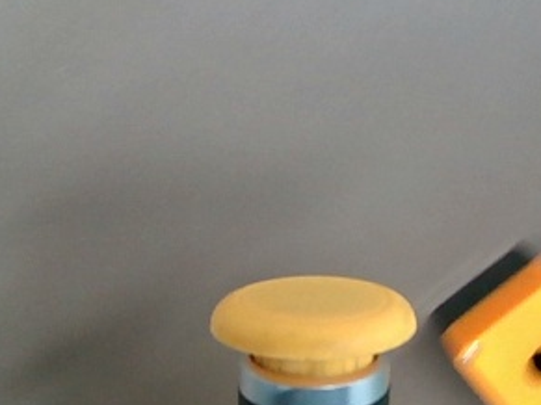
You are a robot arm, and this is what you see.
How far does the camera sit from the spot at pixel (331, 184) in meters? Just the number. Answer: 0.420
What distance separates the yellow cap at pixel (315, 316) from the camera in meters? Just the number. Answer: 0.132
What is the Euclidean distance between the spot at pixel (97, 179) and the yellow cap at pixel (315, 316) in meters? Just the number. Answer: 0.307
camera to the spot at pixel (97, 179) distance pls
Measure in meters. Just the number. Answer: 0.418
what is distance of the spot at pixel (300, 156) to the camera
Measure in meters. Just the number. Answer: 0.416
